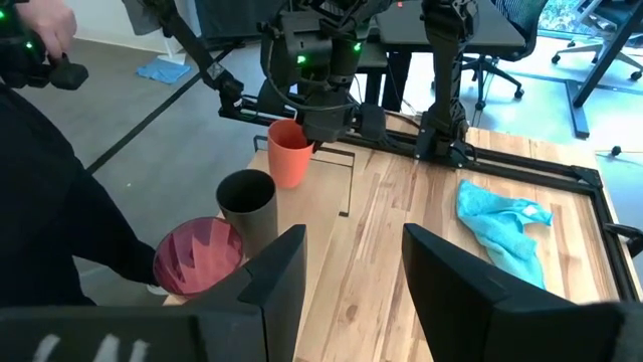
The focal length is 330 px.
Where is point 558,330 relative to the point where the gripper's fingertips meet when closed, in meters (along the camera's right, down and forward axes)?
(0.020, 0.001, -0.066)

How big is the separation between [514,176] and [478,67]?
7.270 feet

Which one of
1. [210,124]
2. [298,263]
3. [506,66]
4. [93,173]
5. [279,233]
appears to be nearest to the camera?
[298,263]

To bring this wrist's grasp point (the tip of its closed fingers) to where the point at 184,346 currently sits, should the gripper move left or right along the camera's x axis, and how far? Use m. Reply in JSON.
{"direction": "left", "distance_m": 0.027}

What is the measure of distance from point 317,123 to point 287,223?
0.198 m

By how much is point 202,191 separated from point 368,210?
1.417 m

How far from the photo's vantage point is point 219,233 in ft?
1.168

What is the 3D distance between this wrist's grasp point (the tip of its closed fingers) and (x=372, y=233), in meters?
0.616

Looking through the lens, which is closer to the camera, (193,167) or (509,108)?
(193,167)

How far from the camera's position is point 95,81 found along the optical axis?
2742 mm

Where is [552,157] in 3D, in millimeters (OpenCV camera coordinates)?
(605, -65, 868)

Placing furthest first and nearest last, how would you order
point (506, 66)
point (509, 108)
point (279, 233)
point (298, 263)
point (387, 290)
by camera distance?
point (506, 66) > point (509, 108) > point (387, 290) > point (279, 233) > point (298, 263)

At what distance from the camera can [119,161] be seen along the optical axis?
2082 millimetres

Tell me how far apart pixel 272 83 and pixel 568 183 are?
78.4 cm

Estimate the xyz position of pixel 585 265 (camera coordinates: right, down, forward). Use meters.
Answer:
(0.526, 0.172, 0.657)

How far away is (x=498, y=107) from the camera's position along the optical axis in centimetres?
265.5

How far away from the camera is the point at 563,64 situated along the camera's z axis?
10.339ft

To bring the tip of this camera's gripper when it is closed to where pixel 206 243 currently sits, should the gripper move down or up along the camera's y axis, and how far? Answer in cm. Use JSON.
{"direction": "down", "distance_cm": 4.8}

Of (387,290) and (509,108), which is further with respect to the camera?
(509,108)

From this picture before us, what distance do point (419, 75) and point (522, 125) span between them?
0.895 metres

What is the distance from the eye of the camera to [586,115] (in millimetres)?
2588

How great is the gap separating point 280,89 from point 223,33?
3147 millimetres

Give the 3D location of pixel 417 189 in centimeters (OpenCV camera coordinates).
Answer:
(22.2, 2.0, 79.9)

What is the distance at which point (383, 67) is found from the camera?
1.115 m

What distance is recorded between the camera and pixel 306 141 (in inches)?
20.84

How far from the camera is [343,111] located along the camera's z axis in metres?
0.427

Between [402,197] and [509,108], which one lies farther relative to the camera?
[509,108]
